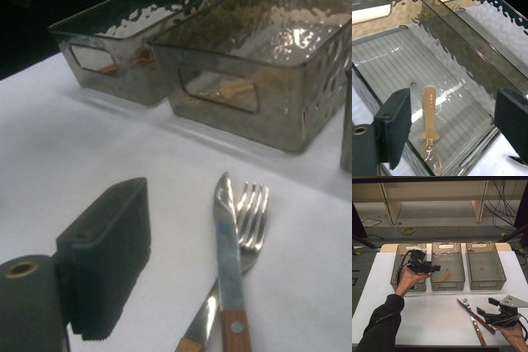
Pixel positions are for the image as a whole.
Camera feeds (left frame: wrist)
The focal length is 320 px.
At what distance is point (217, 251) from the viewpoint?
7.62 inches

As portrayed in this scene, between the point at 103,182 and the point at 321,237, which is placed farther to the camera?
the point at 103,182

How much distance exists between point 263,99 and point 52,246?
0.620ft

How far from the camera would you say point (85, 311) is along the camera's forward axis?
6.9cm

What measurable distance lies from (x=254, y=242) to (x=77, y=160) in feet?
0.643

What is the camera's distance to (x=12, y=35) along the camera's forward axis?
0.618 meters

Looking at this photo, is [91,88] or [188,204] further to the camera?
[91,88]

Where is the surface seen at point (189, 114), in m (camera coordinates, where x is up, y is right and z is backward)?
(0.060, 0.015, -0.314)

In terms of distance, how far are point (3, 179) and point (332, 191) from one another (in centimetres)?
29.5

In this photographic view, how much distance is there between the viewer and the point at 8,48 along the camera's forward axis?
618 mm

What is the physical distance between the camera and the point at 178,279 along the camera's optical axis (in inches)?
7.81

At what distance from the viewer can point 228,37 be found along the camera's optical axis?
0.361m

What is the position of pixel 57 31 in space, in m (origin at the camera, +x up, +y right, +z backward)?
(0.167, -0.134, -0.393)

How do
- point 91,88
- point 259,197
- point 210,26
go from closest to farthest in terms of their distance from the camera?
point 259,197 → point 210,26 → point 91,88

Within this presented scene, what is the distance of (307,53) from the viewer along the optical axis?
357 millimetres

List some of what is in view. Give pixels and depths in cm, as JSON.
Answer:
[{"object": "knife", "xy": [228, 242], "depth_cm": 19.7}, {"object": "fork tines", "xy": [253, 210], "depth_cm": 21.6}]

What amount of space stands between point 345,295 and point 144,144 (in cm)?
21.6

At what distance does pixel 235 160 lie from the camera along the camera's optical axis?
0.261 metres
